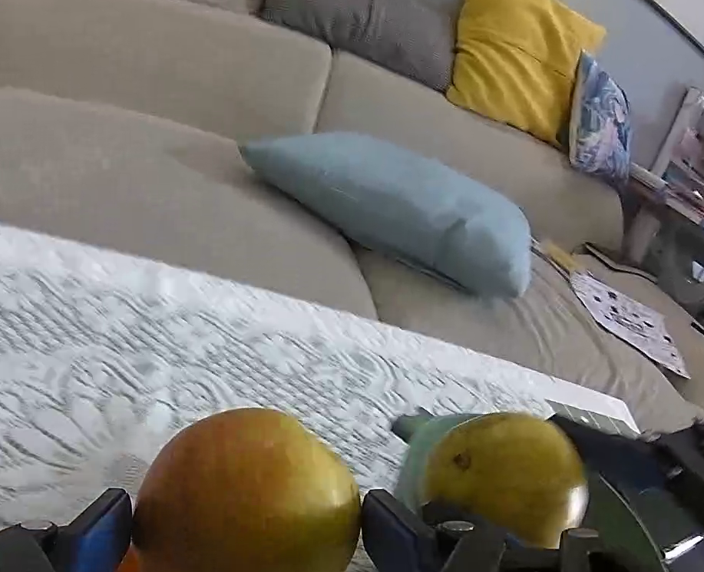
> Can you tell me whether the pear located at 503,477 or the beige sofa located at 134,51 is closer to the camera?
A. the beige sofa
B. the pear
B
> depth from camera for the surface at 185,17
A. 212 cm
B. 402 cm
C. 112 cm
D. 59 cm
C
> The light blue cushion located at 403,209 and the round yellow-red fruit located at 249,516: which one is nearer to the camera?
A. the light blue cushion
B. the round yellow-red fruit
B
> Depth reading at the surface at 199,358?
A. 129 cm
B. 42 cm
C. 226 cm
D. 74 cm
B
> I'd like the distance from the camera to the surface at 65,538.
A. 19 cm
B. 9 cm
B
